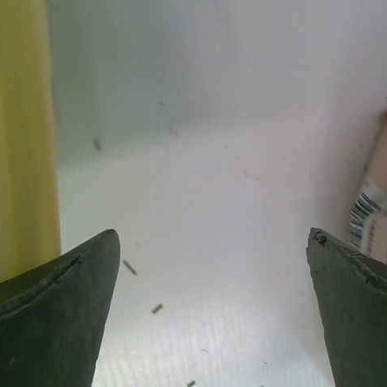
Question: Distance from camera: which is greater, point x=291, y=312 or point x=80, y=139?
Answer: point x=291, y=312

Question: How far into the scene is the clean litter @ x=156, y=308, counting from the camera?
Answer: approximately 21.1 cm

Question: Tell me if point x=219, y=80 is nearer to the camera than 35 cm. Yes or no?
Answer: yes

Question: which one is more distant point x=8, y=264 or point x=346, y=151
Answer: point x=346, y=151

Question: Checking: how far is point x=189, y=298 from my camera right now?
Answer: approximately 21.6 cm

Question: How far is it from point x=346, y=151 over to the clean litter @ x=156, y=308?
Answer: approximately 16.3 cm

